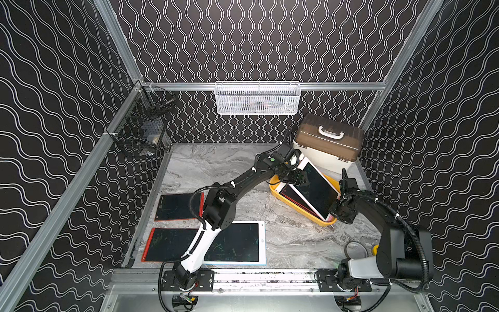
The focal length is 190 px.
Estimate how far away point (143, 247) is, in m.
0.841
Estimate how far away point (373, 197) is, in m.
0.616
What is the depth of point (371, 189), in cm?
108.5
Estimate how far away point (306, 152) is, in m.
1.051
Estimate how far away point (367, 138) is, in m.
1.129
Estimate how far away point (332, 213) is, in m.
0.819
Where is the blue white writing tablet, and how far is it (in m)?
(244, 243), 0.855 m
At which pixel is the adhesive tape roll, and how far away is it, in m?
(353, 249), 0.835 m
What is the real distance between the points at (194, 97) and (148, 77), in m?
0.227
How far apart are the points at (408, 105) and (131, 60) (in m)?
1.210
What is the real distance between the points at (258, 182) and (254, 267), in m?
0.385
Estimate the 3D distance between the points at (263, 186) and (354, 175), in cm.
51.6
